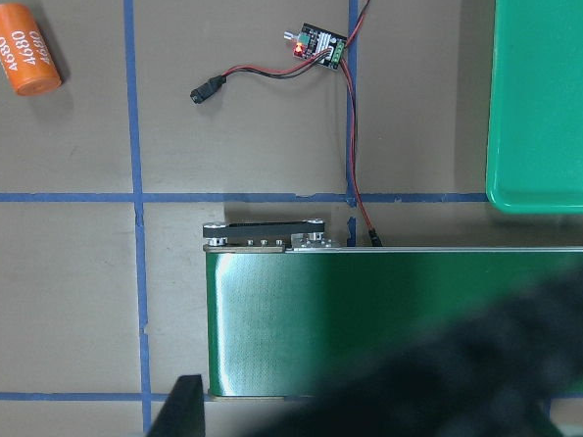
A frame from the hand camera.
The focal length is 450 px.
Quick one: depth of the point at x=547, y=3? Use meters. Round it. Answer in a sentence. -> In this image, the depth of the point at x=547, y=3 is roughly 0.48 m.
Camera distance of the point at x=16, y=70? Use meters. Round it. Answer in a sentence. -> The point at x=16, y=70 lies at roughly 0.46 m from the camera.
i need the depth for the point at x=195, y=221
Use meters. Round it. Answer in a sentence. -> The z-distance from the camera to the point at x=195, y=221 is 0.52 m.
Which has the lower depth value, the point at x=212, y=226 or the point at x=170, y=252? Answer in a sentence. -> Between the point at x=170, y=252 and the point at x=212, y=226, the nearer to the camera turns out to be the point at x=212, y=226.
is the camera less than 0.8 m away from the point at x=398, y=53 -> Yes
